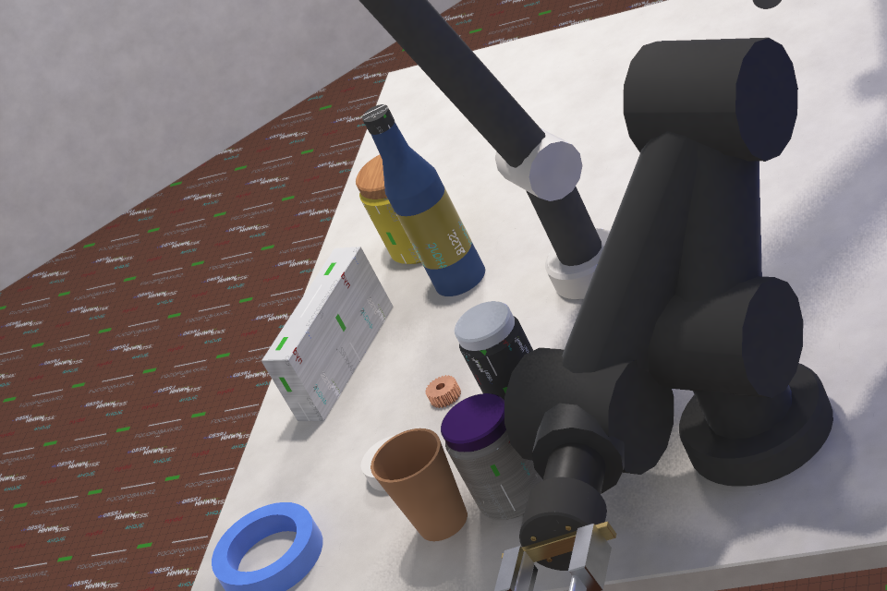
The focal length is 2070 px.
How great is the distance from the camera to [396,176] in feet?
7.204

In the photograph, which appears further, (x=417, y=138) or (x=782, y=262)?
(x=417, y=138)

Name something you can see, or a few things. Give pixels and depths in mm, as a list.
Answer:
- gear [443, 391]: 2121 mm
- cup [420, 483]: 1913 mm

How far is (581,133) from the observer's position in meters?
2.432

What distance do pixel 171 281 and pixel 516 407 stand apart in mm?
2527

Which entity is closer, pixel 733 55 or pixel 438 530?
pixel 733 55

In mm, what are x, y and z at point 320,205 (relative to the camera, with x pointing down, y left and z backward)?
(-186, 255, -4286)

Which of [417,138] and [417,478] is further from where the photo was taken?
[417,138]

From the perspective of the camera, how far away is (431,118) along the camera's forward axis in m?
2.605

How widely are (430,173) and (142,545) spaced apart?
5.261 feet

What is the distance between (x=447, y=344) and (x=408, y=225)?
13.5 centimetres

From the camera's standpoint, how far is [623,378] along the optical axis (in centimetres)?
179.9

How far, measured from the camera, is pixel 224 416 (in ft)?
12.549

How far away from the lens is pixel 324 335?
7.214 ft

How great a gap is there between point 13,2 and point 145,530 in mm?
1282

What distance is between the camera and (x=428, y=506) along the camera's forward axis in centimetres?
193.3

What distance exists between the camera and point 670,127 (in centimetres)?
177.5

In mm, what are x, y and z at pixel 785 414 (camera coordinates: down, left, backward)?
(106, -305, -1851)
